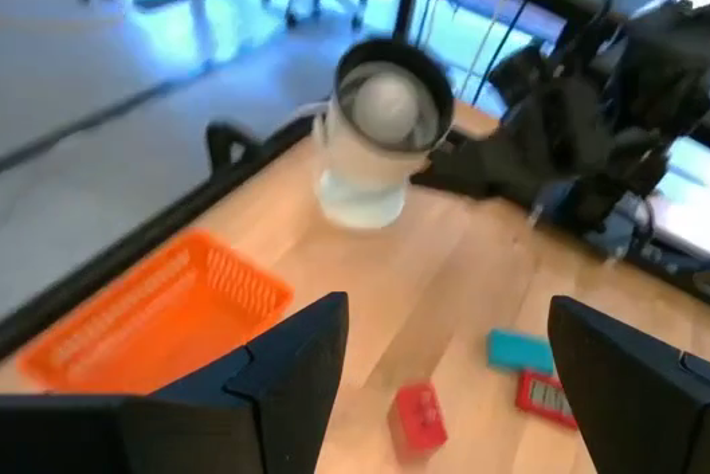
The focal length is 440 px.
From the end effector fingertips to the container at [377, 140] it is thirty centimetres.
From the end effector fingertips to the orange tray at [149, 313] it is thirty-four centimetres.
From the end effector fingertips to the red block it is twenty-three centimetres.
